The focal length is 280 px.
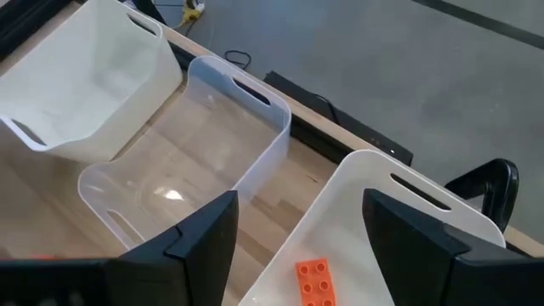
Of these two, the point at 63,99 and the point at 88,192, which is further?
the point at 63,99

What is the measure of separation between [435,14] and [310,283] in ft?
5.18

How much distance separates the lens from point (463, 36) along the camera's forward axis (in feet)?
4.28

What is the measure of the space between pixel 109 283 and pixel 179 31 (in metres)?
1.69

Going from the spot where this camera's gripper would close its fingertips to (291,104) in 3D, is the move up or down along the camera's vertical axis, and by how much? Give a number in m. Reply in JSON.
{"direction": "up", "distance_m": 0.082}

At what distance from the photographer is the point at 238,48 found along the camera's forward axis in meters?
1.43

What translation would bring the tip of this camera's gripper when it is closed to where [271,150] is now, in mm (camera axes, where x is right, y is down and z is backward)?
(-15, -23, -161)

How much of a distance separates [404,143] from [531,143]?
487 millimetres

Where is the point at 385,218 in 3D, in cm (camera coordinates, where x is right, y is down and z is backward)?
(3.5, 2.1, -8.7)

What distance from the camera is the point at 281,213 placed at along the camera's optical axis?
12.53 inches

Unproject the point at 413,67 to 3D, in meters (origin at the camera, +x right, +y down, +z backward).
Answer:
(0.638, -0.402, -1.275)

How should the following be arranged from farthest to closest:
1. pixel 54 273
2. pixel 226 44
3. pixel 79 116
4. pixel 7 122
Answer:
pixel 226 44 → pixel 79 116 → pixel 7 122 → pixel 54 273

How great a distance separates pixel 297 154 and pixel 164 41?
0.21 m

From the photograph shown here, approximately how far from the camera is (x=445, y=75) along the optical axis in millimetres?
1243

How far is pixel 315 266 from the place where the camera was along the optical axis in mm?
267

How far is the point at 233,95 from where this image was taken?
1.201 ft

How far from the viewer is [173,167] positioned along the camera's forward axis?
35.4 cm

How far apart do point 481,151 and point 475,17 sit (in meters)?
0.71

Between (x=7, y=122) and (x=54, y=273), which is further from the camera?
(x=7, y=122)

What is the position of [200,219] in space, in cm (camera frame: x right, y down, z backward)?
(-2.2, 1.9, -7.9)

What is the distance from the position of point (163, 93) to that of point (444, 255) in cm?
38.6

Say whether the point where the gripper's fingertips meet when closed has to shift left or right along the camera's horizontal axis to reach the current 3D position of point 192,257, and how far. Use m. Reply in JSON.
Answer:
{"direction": "left", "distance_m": 0.030}

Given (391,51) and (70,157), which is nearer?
(70,157)

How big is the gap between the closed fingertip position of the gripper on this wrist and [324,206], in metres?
0.20

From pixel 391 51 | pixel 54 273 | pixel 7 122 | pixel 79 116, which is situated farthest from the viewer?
pixel 391 51

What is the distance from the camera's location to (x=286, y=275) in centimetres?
29.6

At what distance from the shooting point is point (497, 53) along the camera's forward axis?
1250mm
